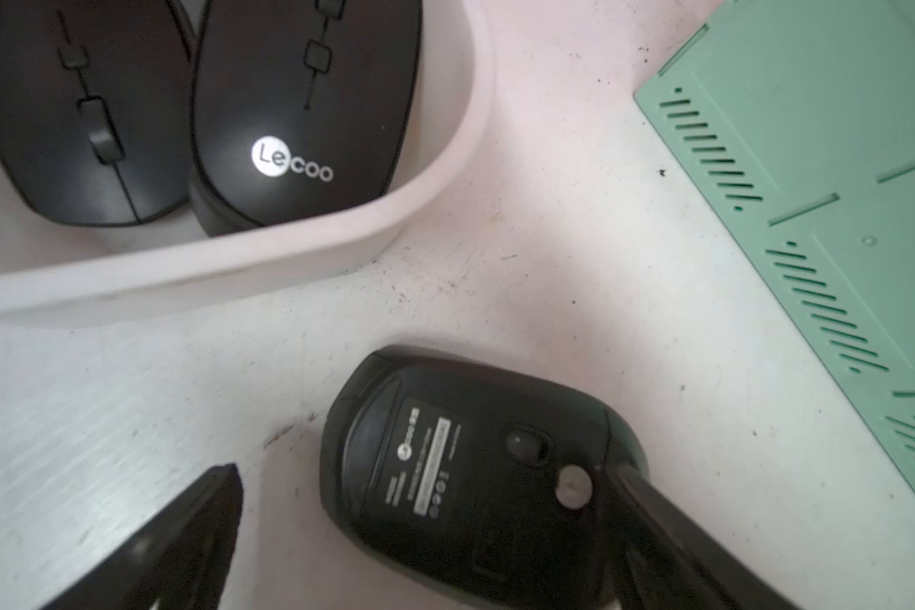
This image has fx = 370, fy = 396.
In gripper-forward terms, how far away is the black mouse @ (307, 60) from the tips? -> Approx. 4.9 centimeters
wrist cam: the black mouse @ (307, 60) above or below the jaws' center line, how far -> Up by 9.2 centimeters
The black mouse @ (307, 60) — left of the gripper or not? (Y/N) -> Y
